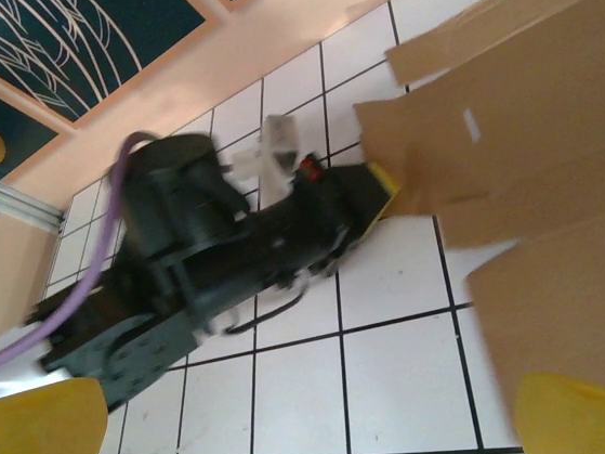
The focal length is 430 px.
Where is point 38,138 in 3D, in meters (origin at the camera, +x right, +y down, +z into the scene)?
(-0.453, -0.152, 0.727)

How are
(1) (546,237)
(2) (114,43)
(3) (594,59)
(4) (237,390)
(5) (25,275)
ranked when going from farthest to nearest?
(5) (25,275) > (2) (114,43) > (4) (237,390) > (3) (594,59) > (1) (546,237)

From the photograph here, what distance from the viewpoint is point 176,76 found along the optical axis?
0.625m

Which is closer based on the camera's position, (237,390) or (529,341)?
(529,341)

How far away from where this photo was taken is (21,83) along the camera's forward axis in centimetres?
63.1

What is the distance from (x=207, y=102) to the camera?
0.668m

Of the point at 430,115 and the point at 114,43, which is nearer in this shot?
the point at 430,115

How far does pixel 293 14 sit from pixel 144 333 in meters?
0.455

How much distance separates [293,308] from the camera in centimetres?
41.8

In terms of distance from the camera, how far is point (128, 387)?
0.825 feet

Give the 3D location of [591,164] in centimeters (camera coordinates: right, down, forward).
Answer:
(21.1, -4.6, 31.3)

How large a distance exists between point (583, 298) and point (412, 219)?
14.6 cm

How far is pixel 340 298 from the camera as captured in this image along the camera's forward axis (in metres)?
0.391

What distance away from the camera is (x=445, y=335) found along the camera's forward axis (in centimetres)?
32.3

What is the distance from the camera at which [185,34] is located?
1.860ft

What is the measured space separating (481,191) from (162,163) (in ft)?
0.834

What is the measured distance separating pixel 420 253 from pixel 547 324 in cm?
11.1
